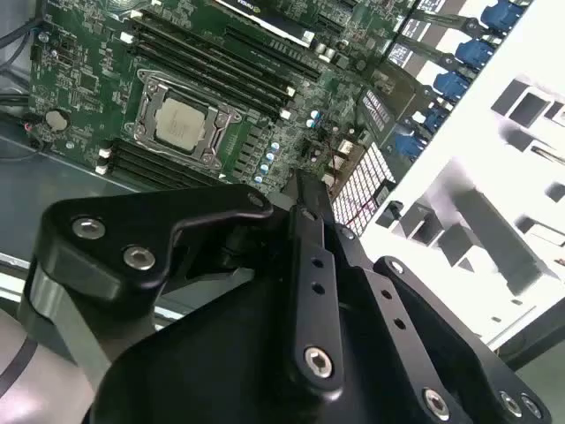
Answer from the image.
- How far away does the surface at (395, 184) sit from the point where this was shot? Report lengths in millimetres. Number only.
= 206
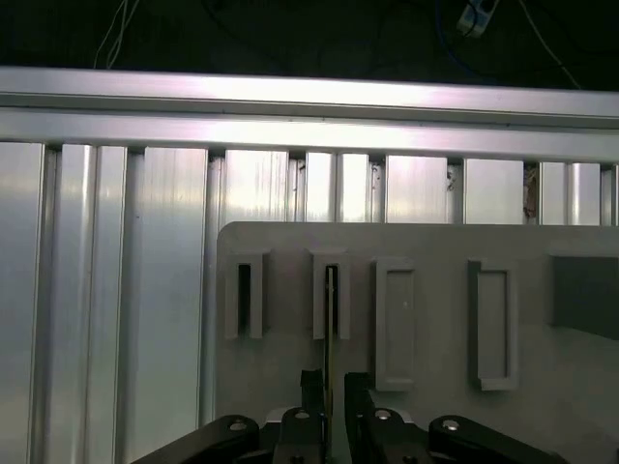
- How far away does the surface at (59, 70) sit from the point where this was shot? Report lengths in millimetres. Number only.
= 187
